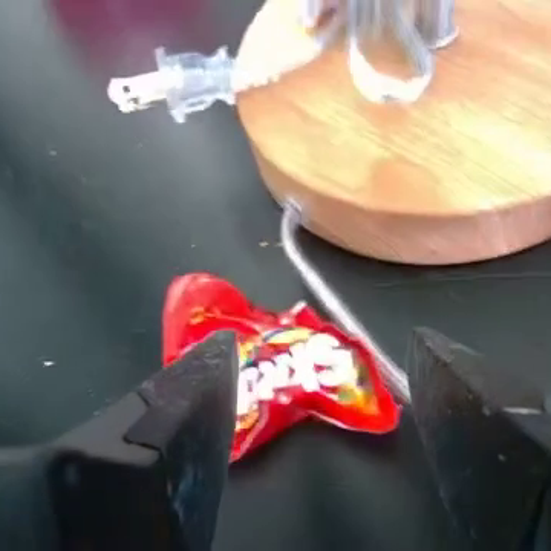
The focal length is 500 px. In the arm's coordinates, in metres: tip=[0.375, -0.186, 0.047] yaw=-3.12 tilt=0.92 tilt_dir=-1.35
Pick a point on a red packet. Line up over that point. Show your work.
Red packet: pixel (277, 375)
Spot straight below the gripper: (338, 392)
Error right in the picture ≈ -0.017 m
Error up in the picture ≈ 0.005 m
Picture right, in the arm's axes = (cos(yaw), sin(yaw)) = (cos(-3.12), sin(-3.12)) = (-1.000, -0.022)
Picture up, in the arm's axes = (-sin(yaw), cos(yaw)) = (0.022, -1.000)
Move = error right × picture right + error up × picture up = -0.017 × (-1.000, -0.022) + 0.005 × (0.022, -1.000) = (0.017, -0.005) m
Goal = tip + move = (0.375, -0.186) + (0.017, -0.005) = (0.392, -0.191) m
Distance to move = √(0.017² + (-0.005)²) = 0.018 m
Lined up already (within 0.02 m)? 0.018 < 0.02, so yes
